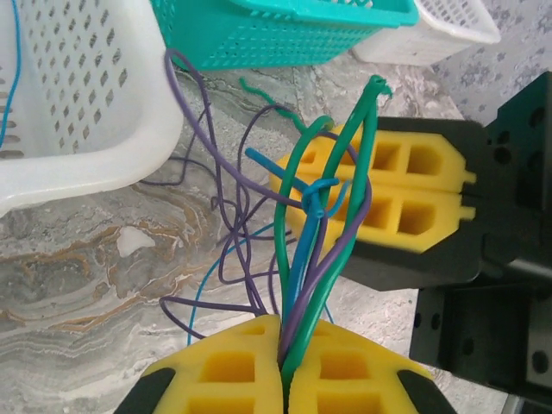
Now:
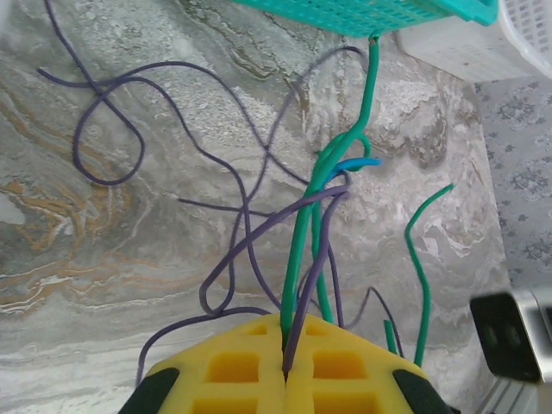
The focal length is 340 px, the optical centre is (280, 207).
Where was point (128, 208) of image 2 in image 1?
[210, 223]
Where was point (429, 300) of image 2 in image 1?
hidden
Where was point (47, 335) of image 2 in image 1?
[189, 313]
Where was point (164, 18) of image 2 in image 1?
[191, 95]
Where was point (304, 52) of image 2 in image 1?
[288, 86]
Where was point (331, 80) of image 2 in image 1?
[314, 100]
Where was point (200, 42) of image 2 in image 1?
[218, 103]
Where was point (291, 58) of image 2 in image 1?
[281, 93]
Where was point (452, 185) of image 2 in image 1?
hidden
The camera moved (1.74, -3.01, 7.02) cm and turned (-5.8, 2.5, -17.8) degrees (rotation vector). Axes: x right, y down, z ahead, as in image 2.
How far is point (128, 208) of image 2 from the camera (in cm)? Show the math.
Same point in image 1: (210, 223)
Lens distortion: small
With the camera's turn undone = (210, 223) rotated by (5.8, -2.5, 17.8) degrees = (198, 164)
Shift in x = 198 - 128 = 70 px
Pixels from centre = 198 - 280 = -82 px
Depth = (focal length * move right - pixels from centre * move ahead) / shift = (340 * 1.74 - (-82) * 7.02) / 70 = (591.6 - (-575.64)) / 70 = 1167.24 / 70 = 16.7 cm
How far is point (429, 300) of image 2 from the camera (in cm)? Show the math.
Same point in image 1: hidden, so can't triangulate
Estimated depth: about 33.9 cm
